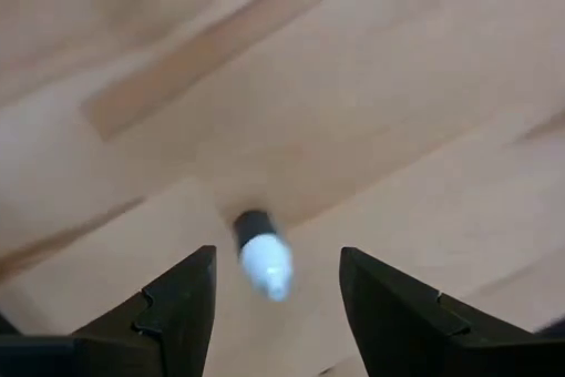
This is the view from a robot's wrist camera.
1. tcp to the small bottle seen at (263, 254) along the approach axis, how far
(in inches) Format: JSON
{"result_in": 0.6}
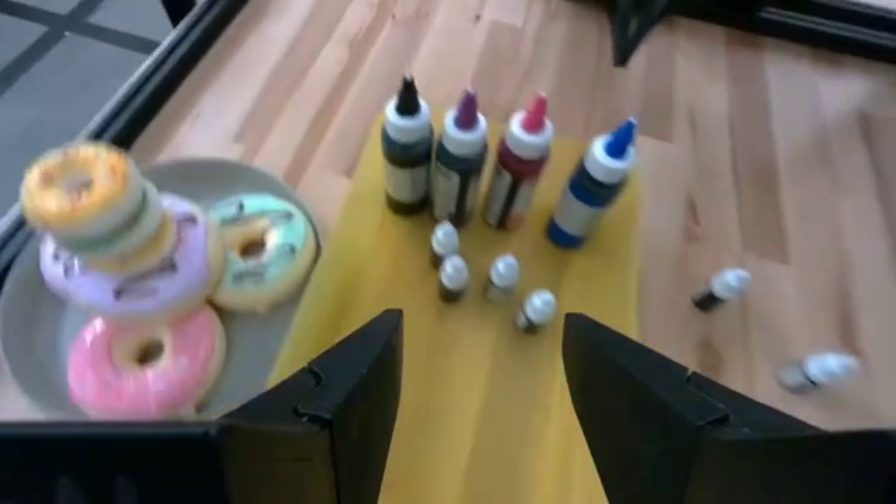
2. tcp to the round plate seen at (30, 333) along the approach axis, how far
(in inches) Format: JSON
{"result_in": 5.7}
